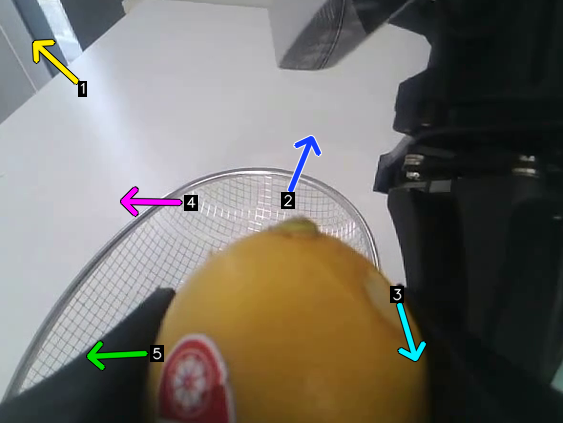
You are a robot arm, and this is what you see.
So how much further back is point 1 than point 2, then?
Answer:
560 millimeters.
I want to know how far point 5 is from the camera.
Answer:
85 millimeters.
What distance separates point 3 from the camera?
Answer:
87 millimeters.
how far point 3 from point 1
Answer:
1227 millimeters.
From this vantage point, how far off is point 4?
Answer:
483 millimeters.
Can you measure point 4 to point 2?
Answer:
211 millimeters.
